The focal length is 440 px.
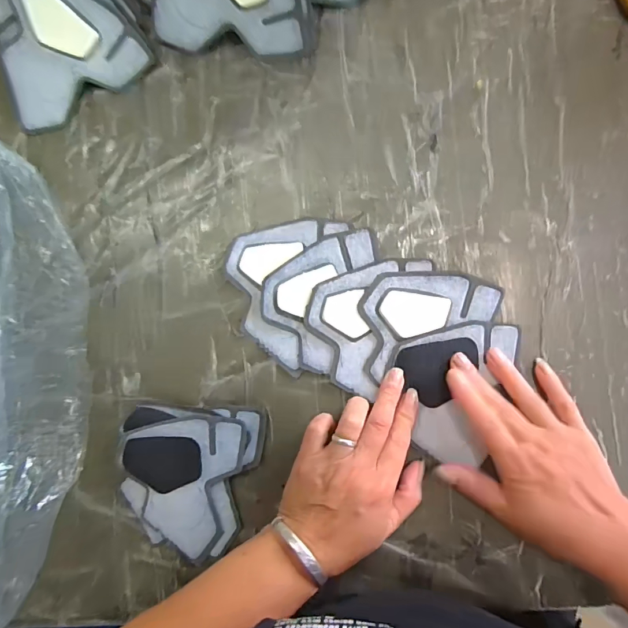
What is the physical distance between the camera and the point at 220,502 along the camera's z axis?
35.8 cm

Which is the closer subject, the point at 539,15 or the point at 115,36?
the point at 539,15

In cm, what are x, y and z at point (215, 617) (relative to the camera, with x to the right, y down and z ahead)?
(-6.6, 20.6, 27.9)

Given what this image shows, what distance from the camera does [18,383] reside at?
39.8cm

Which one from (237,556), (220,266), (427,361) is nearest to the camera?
(237,556)

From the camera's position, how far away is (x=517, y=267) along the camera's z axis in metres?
0.347

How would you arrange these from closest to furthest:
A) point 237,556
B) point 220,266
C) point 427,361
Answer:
point 237,556
point 427,361
point 220,266

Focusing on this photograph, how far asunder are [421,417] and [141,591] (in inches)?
11.26

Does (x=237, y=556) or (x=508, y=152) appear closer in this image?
(x=237, y=556)

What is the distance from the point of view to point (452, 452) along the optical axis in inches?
13.34

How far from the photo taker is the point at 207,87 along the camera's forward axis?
40.2cm

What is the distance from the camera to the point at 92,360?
39.4 cm

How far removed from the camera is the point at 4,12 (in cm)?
40.7

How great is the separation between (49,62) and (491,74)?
36.9cm

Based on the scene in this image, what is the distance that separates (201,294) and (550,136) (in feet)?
1.019

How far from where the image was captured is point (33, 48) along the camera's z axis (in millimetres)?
407

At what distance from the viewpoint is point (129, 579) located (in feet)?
1.213

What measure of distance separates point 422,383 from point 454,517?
0.371 ft

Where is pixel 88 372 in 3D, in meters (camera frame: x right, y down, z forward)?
(-0.197, 0.055, 0.393)

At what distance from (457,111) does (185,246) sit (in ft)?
0.825

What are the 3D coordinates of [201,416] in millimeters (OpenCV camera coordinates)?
(-90, 85, 351)

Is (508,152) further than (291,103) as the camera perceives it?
No

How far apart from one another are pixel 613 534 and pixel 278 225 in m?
0.335
